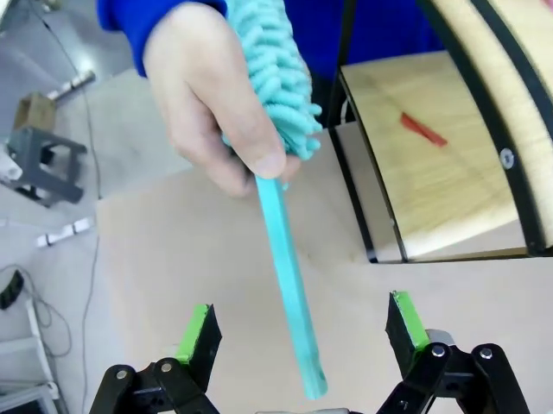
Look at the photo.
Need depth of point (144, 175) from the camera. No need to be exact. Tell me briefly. Point (144, 175) sits about 144 centimeters away.
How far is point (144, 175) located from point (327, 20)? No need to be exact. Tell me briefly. I'd say 125 centimeters.
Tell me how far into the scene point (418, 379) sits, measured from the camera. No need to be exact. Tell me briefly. Roughly 9 centimeters.
